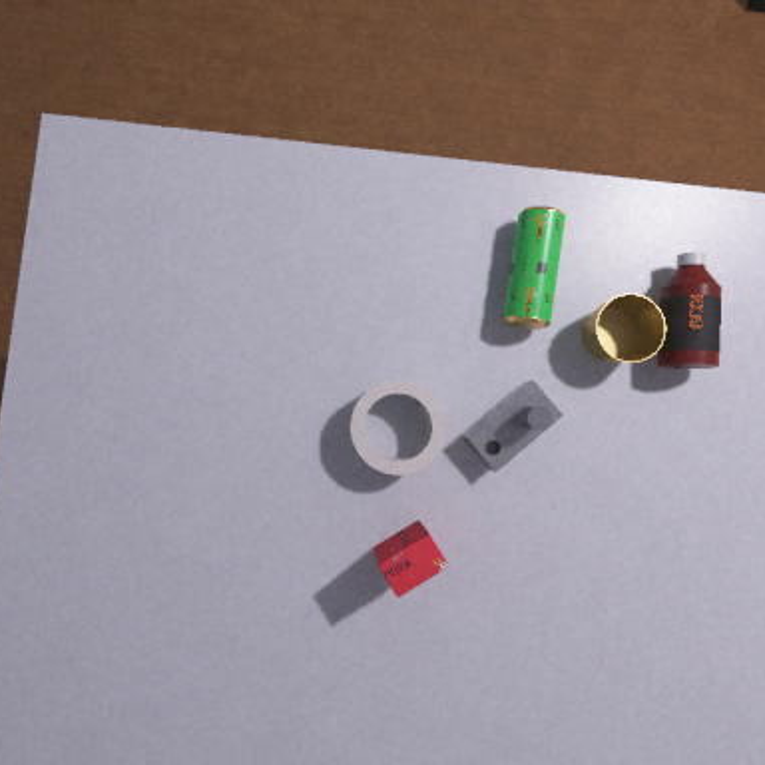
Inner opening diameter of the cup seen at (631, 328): 7.5 cm
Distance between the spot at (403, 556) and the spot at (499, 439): 17.6 cm
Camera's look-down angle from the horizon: 85 deg
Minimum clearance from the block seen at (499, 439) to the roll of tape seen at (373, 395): 2.6 cm
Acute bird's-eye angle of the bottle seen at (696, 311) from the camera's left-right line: 87 deg
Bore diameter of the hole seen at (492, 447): 1.8 cm
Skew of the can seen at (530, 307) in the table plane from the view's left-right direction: 81 deg
